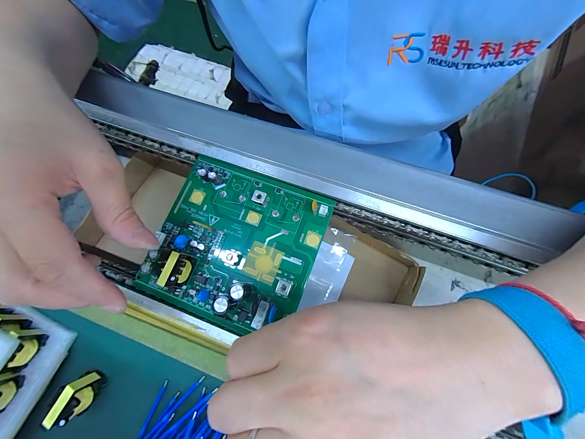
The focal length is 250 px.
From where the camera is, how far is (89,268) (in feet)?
0.427

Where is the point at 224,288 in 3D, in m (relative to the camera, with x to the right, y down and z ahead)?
(-0.054, 0.054, 0.196)

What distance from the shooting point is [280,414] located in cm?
9.8

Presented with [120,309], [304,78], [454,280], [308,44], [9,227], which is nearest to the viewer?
[9,227]

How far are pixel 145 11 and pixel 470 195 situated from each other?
336 millimetres

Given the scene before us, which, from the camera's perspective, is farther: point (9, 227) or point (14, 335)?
point (14, 335)

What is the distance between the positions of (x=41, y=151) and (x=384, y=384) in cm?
18.6

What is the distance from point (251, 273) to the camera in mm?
198

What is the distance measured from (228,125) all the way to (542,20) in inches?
8.09

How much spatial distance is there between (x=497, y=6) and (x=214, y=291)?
0.807 ft

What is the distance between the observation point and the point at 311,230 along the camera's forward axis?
20.5 cm

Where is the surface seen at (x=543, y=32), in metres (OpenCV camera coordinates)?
(0.127, -0.094, 0.126)

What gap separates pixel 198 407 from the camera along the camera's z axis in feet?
0.532

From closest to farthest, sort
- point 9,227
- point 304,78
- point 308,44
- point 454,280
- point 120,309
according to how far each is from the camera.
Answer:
1. point 9,227
2. point 120,309
3. point 308,44
4. point 304,78
5. point 454,280

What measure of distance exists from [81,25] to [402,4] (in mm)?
285

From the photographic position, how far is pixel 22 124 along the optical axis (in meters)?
0.126

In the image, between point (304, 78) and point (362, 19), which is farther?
point (304, 78)

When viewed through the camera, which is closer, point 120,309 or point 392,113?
point 120,309

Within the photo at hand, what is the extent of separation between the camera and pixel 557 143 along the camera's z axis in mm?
368

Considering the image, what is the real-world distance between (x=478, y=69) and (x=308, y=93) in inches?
4.45

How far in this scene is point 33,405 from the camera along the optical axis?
16.7 cm

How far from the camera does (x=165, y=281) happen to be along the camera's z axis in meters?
0.178

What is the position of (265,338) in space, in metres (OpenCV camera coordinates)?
(-0.013, 0.056, 0.118)
